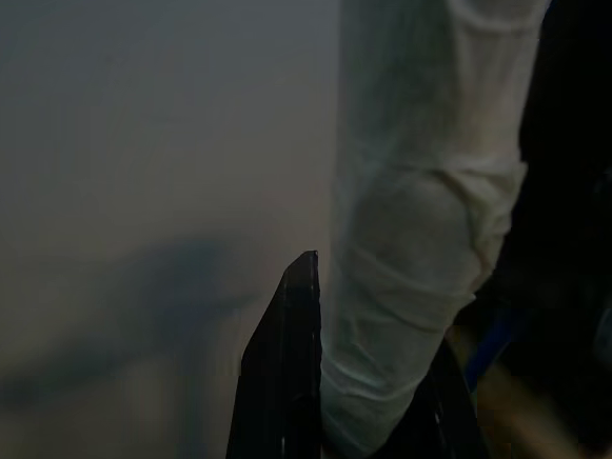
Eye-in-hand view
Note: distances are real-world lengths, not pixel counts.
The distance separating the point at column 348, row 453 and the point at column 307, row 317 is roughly 22mm.
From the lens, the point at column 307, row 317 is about 76mm away.
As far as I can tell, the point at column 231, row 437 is 68mm from the camera.
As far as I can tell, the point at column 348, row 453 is 68mm from the camera.
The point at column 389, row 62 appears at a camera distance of 49mm.
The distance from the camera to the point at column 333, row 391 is 63mm.
